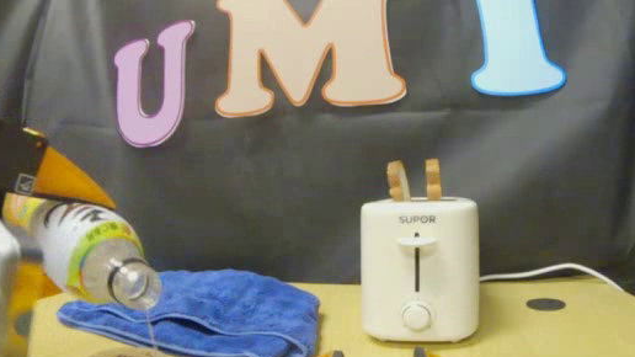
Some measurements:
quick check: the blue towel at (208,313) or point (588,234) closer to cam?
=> The blue towel at (208,313) is closer to the camera.
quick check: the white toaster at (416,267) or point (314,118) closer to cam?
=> The white toaster at (416,267) is closer to the camera.
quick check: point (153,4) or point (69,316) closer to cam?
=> Point (69,316) is closer to the camera.
